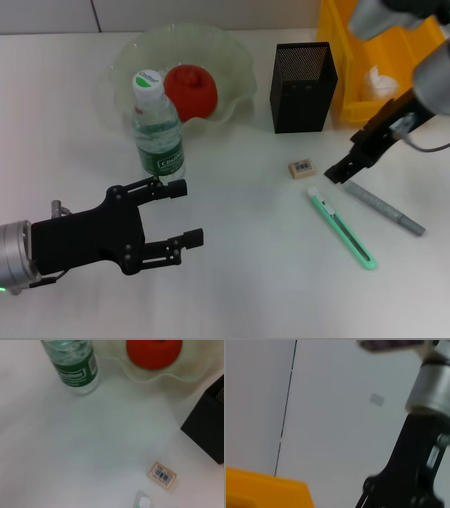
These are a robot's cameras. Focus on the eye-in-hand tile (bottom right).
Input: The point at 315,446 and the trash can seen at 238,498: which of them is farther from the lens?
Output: the point at 315,446
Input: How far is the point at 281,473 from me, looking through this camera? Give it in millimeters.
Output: approximately 921 mm
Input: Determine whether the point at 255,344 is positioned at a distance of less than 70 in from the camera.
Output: yes
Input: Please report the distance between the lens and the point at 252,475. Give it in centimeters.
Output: approximately 59.1 cm
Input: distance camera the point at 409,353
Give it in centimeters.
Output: approximately 83.3 cm
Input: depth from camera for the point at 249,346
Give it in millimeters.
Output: approximately 763 mm
